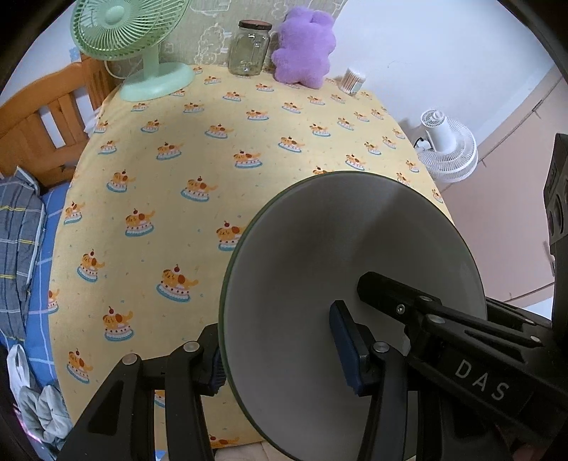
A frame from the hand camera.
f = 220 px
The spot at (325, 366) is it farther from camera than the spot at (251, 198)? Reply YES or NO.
NO
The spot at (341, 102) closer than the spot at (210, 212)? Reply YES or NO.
NO
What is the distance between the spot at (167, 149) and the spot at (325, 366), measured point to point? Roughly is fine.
12 inches
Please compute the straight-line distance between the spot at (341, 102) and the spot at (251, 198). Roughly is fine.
15 inches
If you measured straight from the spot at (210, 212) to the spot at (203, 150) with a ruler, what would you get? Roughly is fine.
4 inches
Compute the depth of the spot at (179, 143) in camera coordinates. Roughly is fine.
10 inches
